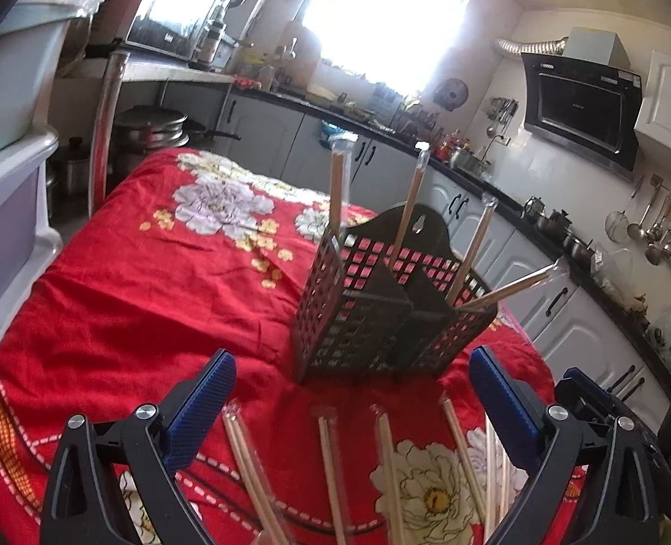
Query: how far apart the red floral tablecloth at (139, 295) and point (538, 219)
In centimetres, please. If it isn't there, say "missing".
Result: 137.6 cm.
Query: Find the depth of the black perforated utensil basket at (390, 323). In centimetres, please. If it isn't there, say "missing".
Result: 22.1 cm.
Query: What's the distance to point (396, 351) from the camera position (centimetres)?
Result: 25.6 cm.
